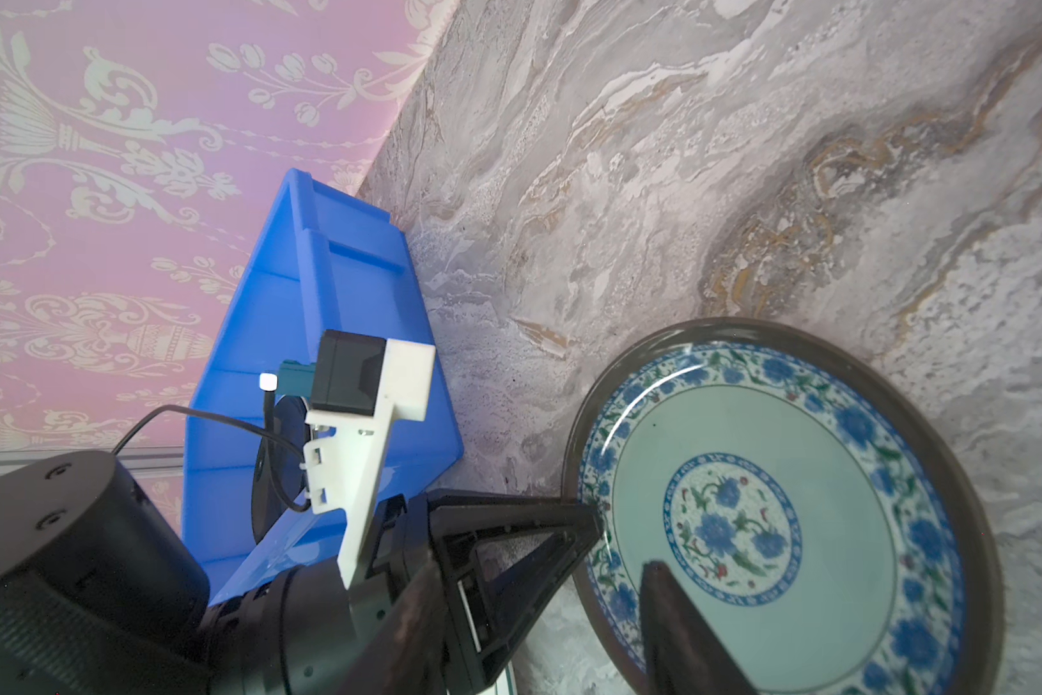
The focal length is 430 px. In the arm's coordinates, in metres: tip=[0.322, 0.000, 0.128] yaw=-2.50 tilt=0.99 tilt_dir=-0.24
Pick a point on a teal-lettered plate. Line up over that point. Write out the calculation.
Teal-lettered plate: pixel (750, 472)
Going straight down, the gripper lands at: (728, 523)
Offset right in the image: about 0.011 m
Offset up in the image: about 0.019 m
Image right, in the arm's axes = (cos(yaw), sin(yaw)) = (cos(-2.50), sin(-2.50)) = (-0.801, -0.598)
Image up, in the arm's axes = (-sin(yaw), cos(yaw)) = (0.598, -0.801)
Move = offset right * image right + offset up * image up = 0.011 * (-0.801, -0.598) + 0.019 * (0.598, -0.801) = (0.003, -0.022) m
Goal = tip + move = (0.322, 0.000) + (0.003, -0.022) = (0.325, -0.022) m
Distance to move = sqrt(0.003^2 + (-0.022)^2) = 0.022 m
Lined up before the move (within 0.02 m)? 0.022 >= 0.02, so no
